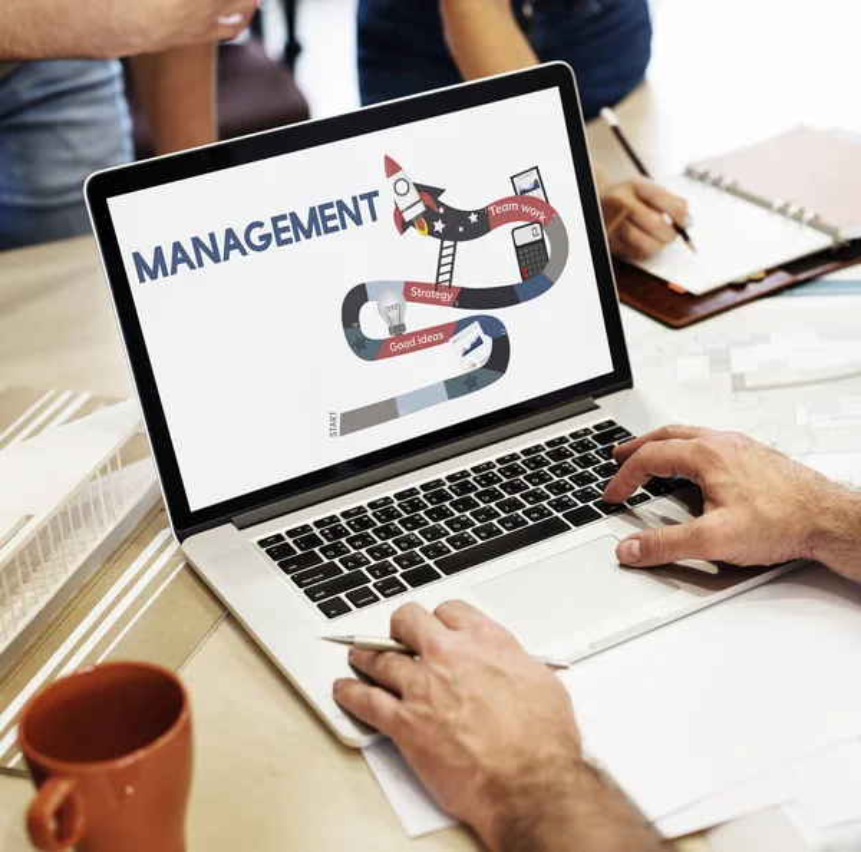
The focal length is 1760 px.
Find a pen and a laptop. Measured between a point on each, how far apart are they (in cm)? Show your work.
Pen: at (406, 650), depth ≈ 97.9 cm
Laptop: at (396, 379), depth ≈ 115.2 cm
Difference in the image plane ≈ 15.6 cm
Depth difference = 115.2 − 97.9 = 17.3 cm
Straight-line distance = √(difference in the image plane² + depth difference²) = √(15.6² + 17.3²) = 23.3 cm
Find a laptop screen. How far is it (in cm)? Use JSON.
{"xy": [362, 290], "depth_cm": 114.2}
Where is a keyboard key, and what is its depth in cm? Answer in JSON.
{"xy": [502, 545], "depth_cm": 108.0}
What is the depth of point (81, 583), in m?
1.087
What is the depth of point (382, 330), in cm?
114.6
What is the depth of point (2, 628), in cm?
103.7
